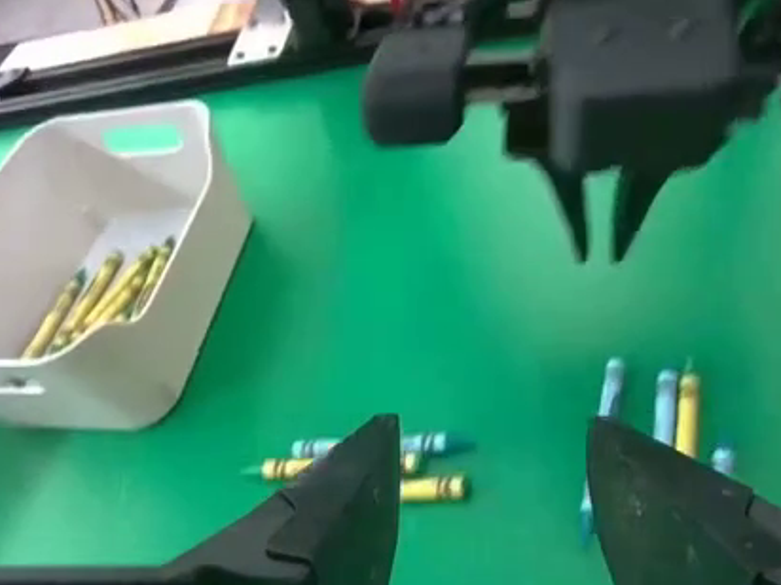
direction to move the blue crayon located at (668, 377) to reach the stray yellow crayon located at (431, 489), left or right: left
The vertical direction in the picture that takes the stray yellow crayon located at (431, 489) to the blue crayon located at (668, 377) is up.
